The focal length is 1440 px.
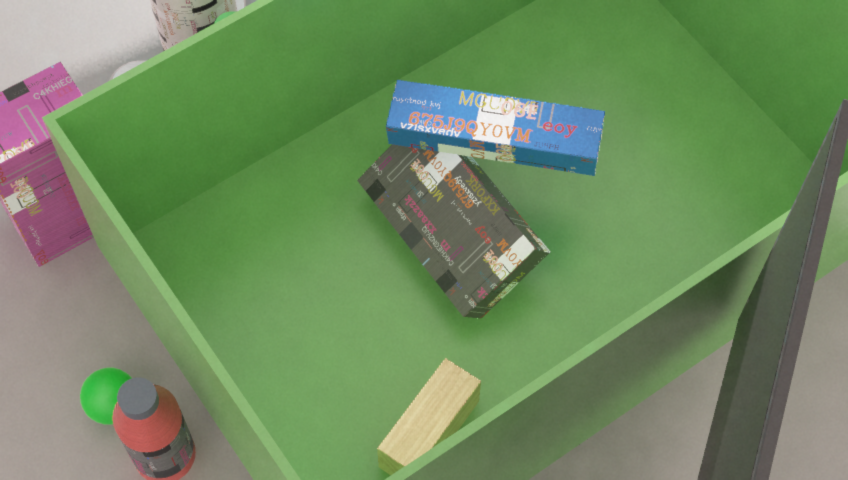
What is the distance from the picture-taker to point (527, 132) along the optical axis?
122.8 centimetres

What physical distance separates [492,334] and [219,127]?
301mm

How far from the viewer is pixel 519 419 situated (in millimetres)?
1043

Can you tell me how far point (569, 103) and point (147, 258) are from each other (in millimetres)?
491

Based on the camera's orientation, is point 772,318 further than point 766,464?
Yes

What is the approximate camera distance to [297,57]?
125.3 centimetres

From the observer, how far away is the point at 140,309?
4.186 feet

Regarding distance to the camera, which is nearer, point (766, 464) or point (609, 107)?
point (766, 464)

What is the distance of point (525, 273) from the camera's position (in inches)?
49.30

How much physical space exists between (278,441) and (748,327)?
410 mm

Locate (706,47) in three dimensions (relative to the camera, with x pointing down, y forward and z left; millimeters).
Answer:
(-188, 1403, -276)

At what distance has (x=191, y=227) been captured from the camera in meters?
1.32

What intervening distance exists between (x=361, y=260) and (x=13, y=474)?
0.35m

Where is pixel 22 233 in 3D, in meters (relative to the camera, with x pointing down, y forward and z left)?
(-0.006, 1.242, 0.347)

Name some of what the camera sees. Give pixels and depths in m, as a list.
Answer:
- block (430, 417): 1.181 m
- box (495, 127): 1.232 m

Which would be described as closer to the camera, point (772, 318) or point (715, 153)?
point (772, 318)

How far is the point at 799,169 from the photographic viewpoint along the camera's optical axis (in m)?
1.35

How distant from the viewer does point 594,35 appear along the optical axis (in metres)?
1.42
